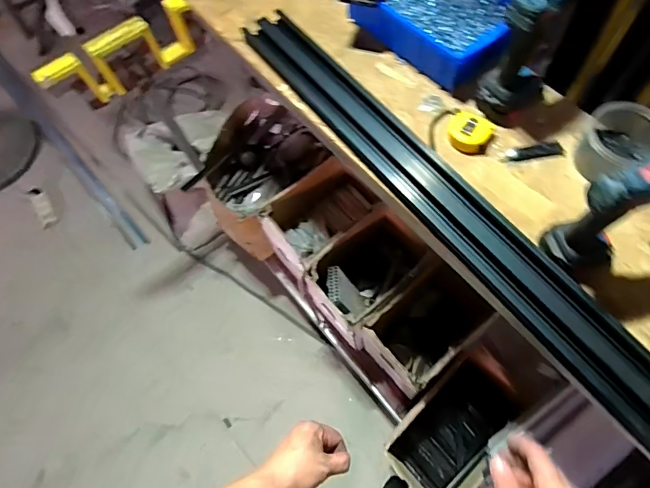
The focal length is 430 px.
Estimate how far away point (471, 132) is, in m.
0.722
